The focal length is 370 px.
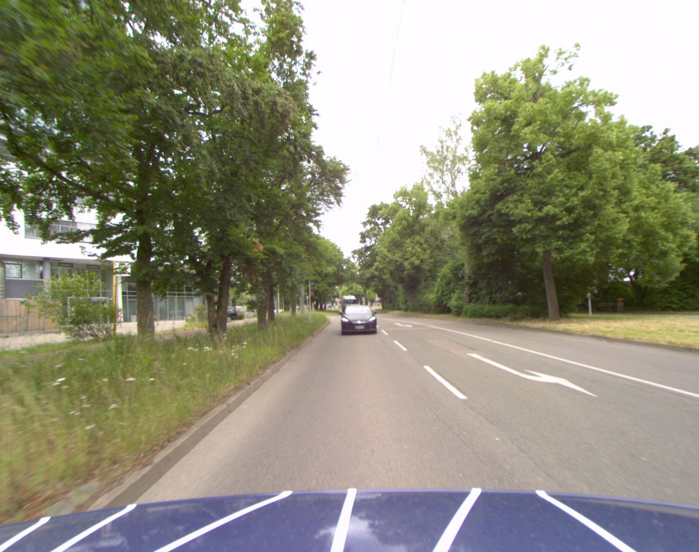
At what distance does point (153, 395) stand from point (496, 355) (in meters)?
9.29

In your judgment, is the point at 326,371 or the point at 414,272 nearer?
the point at 326,371

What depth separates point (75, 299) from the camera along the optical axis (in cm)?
1455

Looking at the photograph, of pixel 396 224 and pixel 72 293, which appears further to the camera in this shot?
pixel 396 224

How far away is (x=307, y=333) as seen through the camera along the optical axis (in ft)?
55.3

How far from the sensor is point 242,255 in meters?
9.74

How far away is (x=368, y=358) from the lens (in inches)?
442

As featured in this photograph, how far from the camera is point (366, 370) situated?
30.4ft

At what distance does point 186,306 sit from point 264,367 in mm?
44577

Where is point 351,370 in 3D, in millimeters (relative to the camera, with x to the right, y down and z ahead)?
(76, 2383, 9030)

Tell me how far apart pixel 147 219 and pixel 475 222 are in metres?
14.4

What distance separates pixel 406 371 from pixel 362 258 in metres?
45.3

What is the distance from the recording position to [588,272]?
18.4 meters

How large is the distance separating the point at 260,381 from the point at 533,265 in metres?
20.0

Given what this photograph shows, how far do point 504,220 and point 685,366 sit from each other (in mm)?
10208

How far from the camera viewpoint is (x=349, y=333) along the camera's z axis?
1777 cm

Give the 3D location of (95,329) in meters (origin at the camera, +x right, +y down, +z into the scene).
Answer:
(-10.99, 2.37, 15.92)

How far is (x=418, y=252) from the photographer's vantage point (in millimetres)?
36256

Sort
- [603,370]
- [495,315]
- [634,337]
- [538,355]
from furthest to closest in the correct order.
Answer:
1. [495,315]
2. [634,337]
3. [538,355]
4. [603,370]

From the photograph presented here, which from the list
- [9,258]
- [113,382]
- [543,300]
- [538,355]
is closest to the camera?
[113,382]

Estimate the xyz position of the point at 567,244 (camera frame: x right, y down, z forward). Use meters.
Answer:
(9.17, -1.28, 15.49)

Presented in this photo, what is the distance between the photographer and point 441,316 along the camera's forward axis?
32.5 m

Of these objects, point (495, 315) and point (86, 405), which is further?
point (495, 315)
